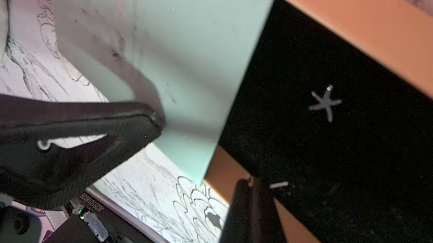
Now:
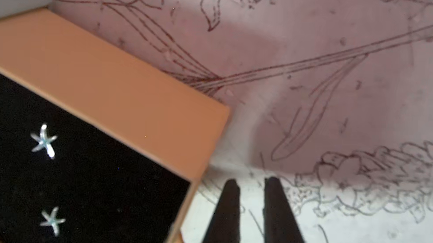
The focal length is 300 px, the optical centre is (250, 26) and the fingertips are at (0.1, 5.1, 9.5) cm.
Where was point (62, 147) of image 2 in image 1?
[345, 114]
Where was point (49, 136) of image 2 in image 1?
[333, 99]
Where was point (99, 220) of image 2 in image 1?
[368, 193]
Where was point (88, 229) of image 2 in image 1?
[350, 195]
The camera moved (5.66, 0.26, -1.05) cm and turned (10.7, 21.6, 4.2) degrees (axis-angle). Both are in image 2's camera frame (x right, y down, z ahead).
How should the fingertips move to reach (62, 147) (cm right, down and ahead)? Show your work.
Same point in image 1: (345, 114)
Lens distortion: small
Without the rotation = (345, 114) rotated by (-10.7, -21.6, -4.2) degrees = (240, 170)
Parallax in x = 240 - 62 = 178 px
Pixels from centre = 240 - 250 = -10 px
Depth = (focal length * move right - pixels from centre * move ahead) / parallax = (300 * 5.66 - (-10) * (-1.05)) / 178 = (1698 - 10.5) / 178 = 1687.5 / 178 = 9.5 cm
Right of the camera ≈ -6.0 cm
Down from the camera ≈ 3.6 cm
From the fingertips = (right, down, depth) - fingertips = (-6.0, 3.6, 9.5) - (0.1, 5.1, 9.5) = (-6.1, -1.5, 0.0) cm
If I closed now, would that point be between the fingertips? no
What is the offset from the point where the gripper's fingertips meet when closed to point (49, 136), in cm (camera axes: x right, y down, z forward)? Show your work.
Same point in image 1: (333, 99)
Lens distortion: small
Without the rotation = (333, 99) rotated by (-10.7, -21.6, -4.2) degrees = (226, 156)
Parallax in x = 226 - 49 = 177 px
Pixels from centre = 226 - 250 = -24 px
Depth = (focal length * move right - pixels from centre * move ahead) / parallax = (300 * 5.66 - (-24) * (-1.05)) / 177 = (1698 - 25.2) / 177 = 1672.8 / 177 = 9.5 cm
Right of the camera ≈ -6.3 cm
Down from the camera ≈ 3.3 cm
From the fingertips = (right, down, depth) - fingertips = (-6.3, 3.3, 9.5) - (0.1, 5.1, 9.5) = (-6.4, -1.8, 0.0) cm
If I closed now, would that point be between the fingertips? no
